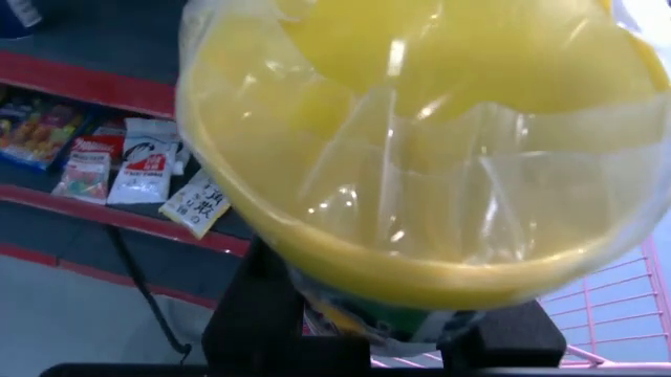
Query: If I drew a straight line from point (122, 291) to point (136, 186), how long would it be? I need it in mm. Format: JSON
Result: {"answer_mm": 545}
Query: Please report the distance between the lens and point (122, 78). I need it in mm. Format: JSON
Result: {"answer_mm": 412}
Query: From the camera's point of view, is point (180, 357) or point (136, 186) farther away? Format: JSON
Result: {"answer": "point (180, 357)"}
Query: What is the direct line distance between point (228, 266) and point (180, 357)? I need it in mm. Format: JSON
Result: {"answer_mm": 296}
